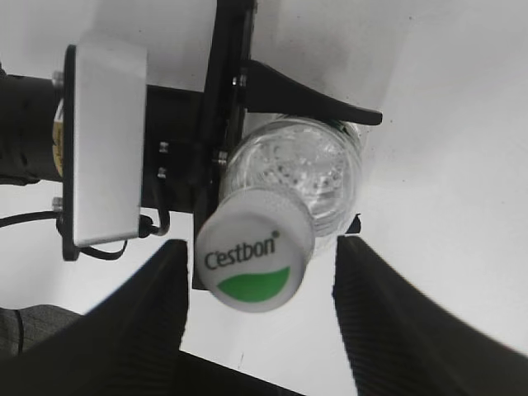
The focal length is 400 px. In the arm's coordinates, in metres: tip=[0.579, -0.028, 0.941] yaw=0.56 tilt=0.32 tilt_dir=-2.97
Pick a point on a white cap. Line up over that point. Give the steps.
White cap: pixel (255, 247)
Spot straight below the gripper: (262, 267)
Gap right in the picture ≈ 0.002 m
Gap up in the picture ≈ 0.012 m
Picture right, in the arm's axes = (cos(yaw), sin(yaw)) = (cos(0.56), sin(0.56)) = (0.847, 0.531)
Picture up, in the arm's axes = (-sin(yaw), cos(yaw)) = (-0.531, 0.847)
Move = gap right × picture right + gap up × picture up = 0.002 × (0.847, 0.531) + 0.012 × (-0.531, 0.847) = (-0.005, 0.011) m
Goal = tip + move = (0.579, -0.028) + (-0.005, 0.011) = (0.574, -0.017) m
Length of the move = √((-0.005)² + 0.011²) = 0.012 m
Lined up to begin with (within 0.02 m)? 0.012 < 0.02, so yes
